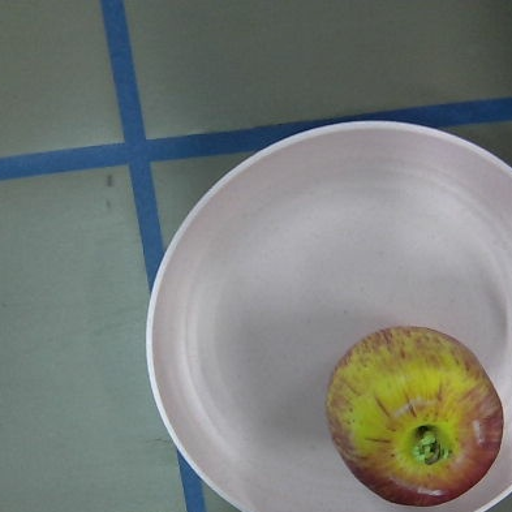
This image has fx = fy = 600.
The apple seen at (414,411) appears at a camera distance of 22.9 centimetres.
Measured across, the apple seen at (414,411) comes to 6.6 centimetres.
